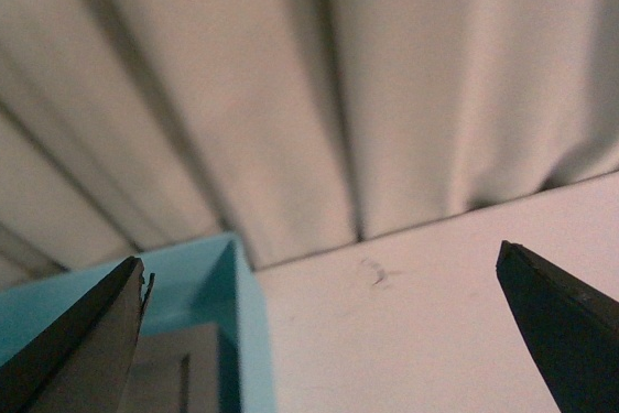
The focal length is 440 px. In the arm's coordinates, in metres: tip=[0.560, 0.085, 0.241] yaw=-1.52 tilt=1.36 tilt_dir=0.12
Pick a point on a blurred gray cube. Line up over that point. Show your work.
Blurred gray cube: pixel (173, 379)
Spot straight below the gripper: below the picture
Offset right in the picture ≈ -0.151 m
Offset up in the picture ≈ 0.070 m
Picture right, in the arm's axes = (cos(yaw), sin(yaw)) = (cos(-1.52), sin(-1.52)) = (0.051, -0.999)
Picture up, in the arm's axes = (-sin(yaw), cos(yaw)) = (0.999, 0.051)
Move = offset right × picture right + offset up × picture up = -0.151 × (0.051, -0.999) + 0.070 × (0.999, 0.051) = (0.062, 0.154) m
Target = tip + move = (0.560, 0.085) + (0.062, 0.154) = (0.622, 0.239) m
Distance to move = √(0.062² + 0.154²) = 0.166 m
Lined up to begin with (within 0.02 m)? 0.166 ≥ 0.02, so no
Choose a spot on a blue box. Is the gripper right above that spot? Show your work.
Blue box: pixel (192, 291)
Spot straight below the gripper: below the picture
Offset right in the picture ≈ -0.167 m
Offset up in the picture ≈ 0.168 m
Picture right, in the arm's axes = (cos(yaw), sin(yaw)) = (cos(-1.52), sin(-1.52)) = (0.051, -0.999)
Picture up, in the arm's axes = (-sin(yaw), cos(yaw)) = (0.999, 0.051)
Move = offset right × picture right + offset up × picture up = -0.167 × (0.051, -0.999) + 0.168 × (0.999, 0.051) = (0.159, 0.175) m
Target = tip + move = (0.560, 0.085) + (0.159, 0.175) = (0.719, 0.260) m
Distance to move = √(0.159² + 0.175²) = 0.236 m
Lined up (within 0.02 m)? 0.236 ≥ 0.02, so no
